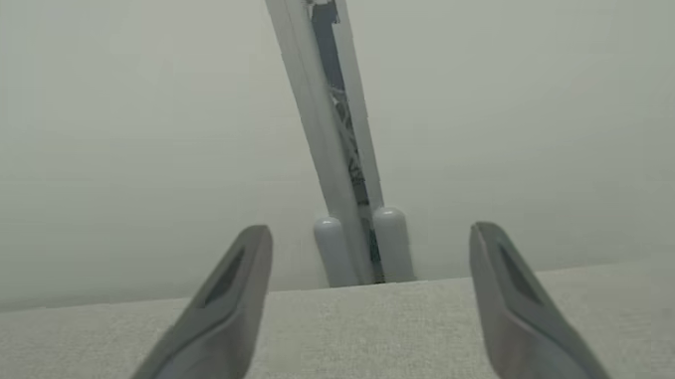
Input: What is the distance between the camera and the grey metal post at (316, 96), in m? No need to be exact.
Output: 0.53
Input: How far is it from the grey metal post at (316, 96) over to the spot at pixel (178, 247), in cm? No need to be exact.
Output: 28
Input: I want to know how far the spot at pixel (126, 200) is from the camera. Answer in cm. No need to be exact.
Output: 62
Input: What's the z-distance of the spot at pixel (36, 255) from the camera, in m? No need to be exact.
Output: 0.68
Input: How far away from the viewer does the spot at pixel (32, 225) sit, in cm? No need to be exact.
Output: 65
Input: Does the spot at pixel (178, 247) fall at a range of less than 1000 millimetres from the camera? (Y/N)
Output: Y.
